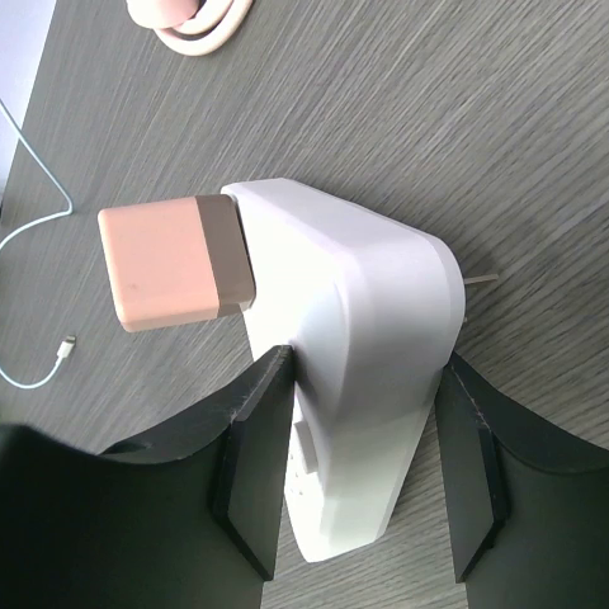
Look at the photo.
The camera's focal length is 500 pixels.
1. relative to the white strip, is the pink plug left or right in the picture?
left
2. Is the white strip supposed to come closer to the camera or go farther from the camera to get to the pink plug?
farther
